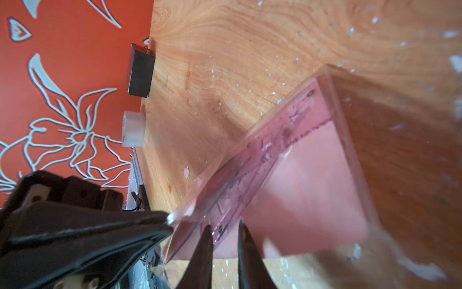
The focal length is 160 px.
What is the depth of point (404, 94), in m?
0.07
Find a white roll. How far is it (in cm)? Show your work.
Position in the image: (134, 129)
Opposite edges: (132, 147), (134, 112)
Size in the image = √((134 − 132)² + (147 − 112)²) = 35 px
Physical size ≈ 9.2 cm
Depth = focal length × physical size ÷ size in the image = 160 × 9.2 ÷ 35 = 42.1 cm
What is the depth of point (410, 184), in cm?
6.4
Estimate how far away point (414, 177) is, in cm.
6.3
